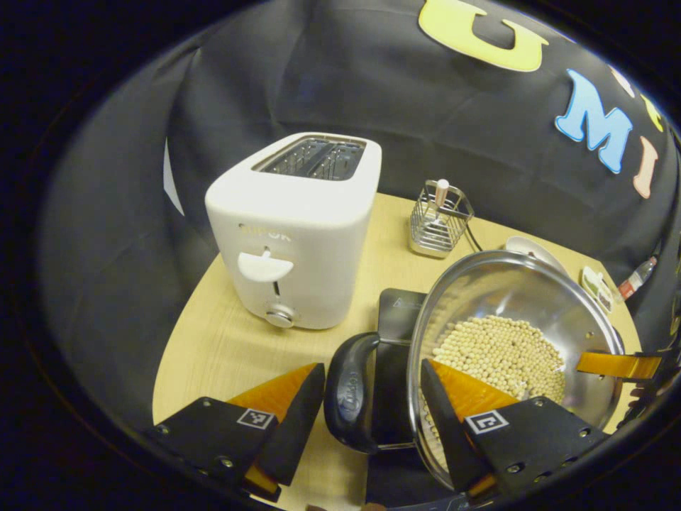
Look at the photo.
Input: which one is more distant point (x=499, y=281) or point (x=447, y=262)
Answer in a sentence.
Output: That's point (x=447, y=262).
Input: distance from point (x=499, y=281) to point (x=445, y=411)? Tell me briefly.
Output: Approximately 7.9 inches.
Input: Distance from point (x=228, y=378) to point (x=447, y=262)? Tell me briefly.
Output: Roughly 15.4 inches.
Input: Can you tell how far point (x=502, y=268) is from the camera? Answer in a sentence.
Output: Point (x=502, y=268) sits about 8.1 inches away.
Input: Distance of point (x=228, y=378) from the lens? Tell me briefly.
Output: Somewhere near 7.6 inches.
